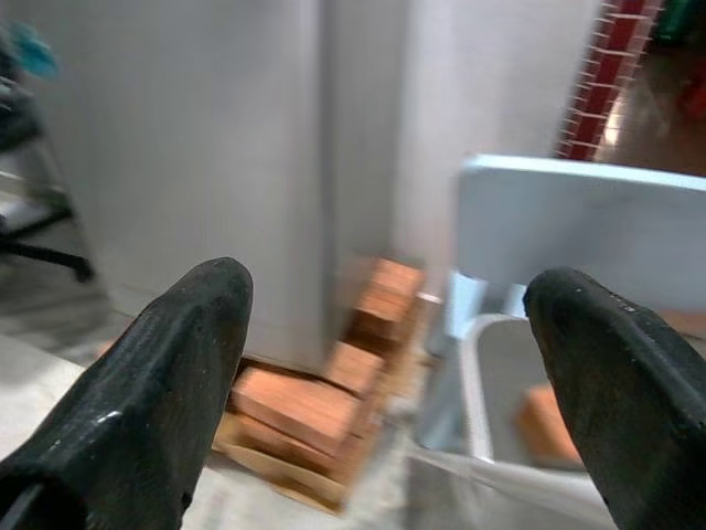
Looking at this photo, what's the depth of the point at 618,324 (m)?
0.072 m

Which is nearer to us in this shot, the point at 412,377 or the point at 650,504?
The point at 650,504

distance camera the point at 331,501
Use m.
0.761 m

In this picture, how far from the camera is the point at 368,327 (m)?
0.912 m

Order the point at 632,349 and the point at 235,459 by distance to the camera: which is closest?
The point at 632,349

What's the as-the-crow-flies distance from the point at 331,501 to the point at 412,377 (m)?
0.317 m

